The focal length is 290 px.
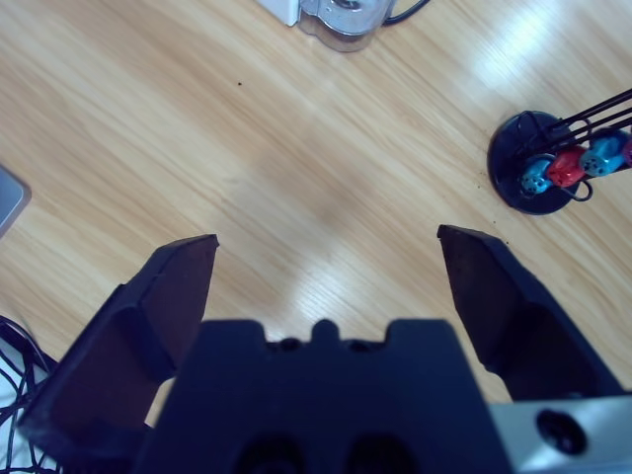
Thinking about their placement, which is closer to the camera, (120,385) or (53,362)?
(120,385)

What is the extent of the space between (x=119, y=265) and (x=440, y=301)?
31.3 cm

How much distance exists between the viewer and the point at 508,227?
0.32m

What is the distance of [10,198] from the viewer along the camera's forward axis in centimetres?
24.7

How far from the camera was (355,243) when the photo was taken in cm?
29.4

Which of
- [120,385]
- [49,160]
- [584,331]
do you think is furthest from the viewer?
[584,331]

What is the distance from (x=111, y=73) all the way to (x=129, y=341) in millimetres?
306

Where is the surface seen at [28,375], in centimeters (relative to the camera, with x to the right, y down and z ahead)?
(-26.8, 11.3, 25.5)

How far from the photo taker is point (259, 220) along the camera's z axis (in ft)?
0.93

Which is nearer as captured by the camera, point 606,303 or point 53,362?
point 53,362

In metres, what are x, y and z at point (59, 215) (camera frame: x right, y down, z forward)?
(-0.238, -0.032, 0.260)

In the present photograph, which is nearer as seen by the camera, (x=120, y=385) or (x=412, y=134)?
(x=120, y=385)

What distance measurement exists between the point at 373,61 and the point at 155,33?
0.688 feet

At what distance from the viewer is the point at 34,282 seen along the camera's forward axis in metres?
0.26

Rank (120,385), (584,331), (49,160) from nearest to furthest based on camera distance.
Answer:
(120,385)
(49,160)
(584,331)

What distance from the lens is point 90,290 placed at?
26.4cm

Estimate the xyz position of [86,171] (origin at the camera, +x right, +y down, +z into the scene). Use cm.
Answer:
(-21.5, -7.2, 26.2)

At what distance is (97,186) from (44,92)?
9.9cm

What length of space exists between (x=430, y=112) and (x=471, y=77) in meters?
0.06

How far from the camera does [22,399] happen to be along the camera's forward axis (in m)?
0.25

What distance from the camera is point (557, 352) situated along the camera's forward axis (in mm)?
66

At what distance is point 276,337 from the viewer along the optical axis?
0.28 meters
